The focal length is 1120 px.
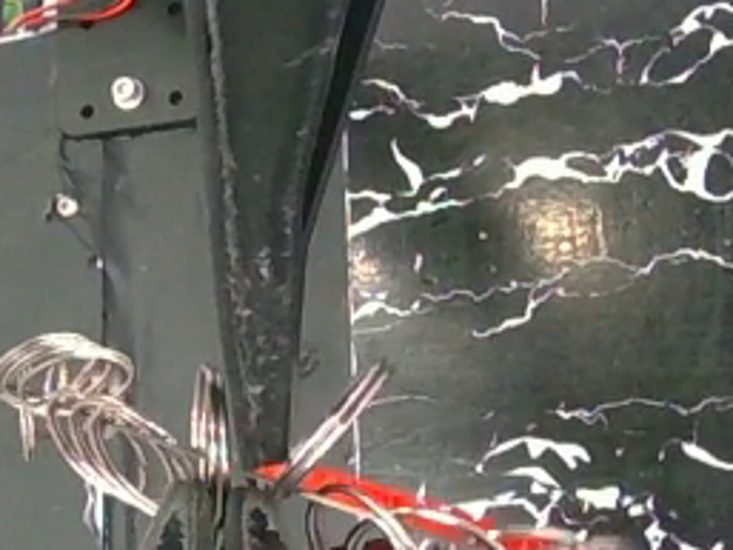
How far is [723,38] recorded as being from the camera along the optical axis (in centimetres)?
43.4

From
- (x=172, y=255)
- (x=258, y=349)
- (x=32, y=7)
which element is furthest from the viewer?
(x=32, y=7)

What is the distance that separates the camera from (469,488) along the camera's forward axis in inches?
16.32

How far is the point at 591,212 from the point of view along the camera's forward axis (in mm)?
429

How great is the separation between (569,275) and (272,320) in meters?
0.316

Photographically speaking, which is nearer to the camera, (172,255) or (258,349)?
(258,349)

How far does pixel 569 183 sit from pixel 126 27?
19.4cm

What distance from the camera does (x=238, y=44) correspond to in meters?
0.103

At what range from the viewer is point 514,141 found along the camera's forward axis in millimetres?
440

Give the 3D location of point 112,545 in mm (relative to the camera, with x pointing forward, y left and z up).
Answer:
(431, 101, -108)

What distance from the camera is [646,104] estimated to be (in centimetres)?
43.4

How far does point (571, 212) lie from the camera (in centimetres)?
43.0

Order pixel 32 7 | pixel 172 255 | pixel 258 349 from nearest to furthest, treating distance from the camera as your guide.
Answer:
1. pixel 258 349
2. pixel 172 255
3. pixel 32 7

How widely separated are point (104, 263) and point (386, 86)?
0.135 m

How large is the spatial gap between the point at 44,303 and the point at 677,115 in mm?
259

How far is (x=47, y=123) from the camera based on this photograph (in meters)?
0.476

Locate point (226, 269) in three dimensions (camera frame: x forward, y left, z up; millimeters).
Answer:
(117, 15, 1)

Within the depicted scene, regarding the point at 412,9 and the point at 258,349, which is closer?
the point at 258,349

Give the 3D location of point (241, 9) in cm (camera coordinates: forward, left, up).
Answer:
(10.1, 1.1, 2.4)

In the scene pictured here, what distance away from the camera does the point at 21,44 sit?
0.488 meters

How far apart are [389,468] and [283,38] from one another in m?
0.333
